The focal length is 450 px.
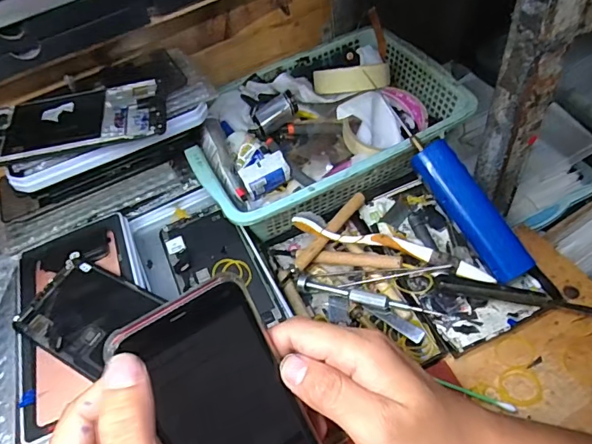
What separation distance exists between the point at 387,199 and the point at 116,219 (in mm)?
261

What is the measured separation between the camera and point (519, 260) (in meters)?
0.362

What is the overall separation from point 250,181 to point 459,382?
0.825 feet

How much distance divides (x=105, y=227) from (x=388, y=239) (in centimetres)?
25.6

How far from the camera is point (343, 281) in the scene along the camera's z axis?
41.3cm

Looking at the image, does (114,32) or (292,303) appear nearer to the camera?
(114,32)

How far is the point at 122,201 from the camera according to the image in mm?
425

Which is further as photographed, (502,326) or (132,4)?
(502,326)

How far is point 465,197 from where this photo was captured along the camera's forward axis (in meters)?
0.375

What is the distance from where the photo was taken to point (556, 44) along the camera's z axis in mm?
283

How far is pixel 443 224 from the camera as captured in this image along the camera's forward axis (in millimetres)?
429

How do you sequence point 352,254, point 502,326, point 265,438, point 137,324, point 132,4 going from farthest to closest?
point 352,254 > point 502,326 > point 132,4 > point 265,438 > point 137,324

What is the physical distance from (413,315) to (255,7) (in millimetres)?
336

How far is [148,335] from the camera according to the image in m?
0.226

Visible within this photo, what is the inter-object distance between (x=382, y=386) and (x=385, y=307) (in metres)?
0.145

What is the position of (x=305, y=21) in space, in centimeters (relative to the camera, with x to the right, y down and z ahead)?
(1.0, -21.9, 48.9)

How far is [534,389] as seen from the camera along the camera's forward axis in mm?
336

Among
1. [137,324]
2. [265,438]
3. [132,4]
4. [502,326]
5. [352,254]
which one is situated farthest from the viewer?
[352,254]

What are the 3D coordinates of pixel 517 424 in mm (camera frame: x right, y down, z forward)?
(123, 113, 248)

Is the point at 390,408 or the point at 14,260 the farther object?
the point at 14,260

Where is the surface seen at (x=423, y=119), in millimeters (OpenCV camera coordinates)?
(132, -107, 462)

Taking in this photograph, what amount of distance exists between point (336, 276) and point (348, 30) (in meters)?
0.292

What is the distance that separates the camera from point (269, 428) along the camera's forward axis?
256 mm
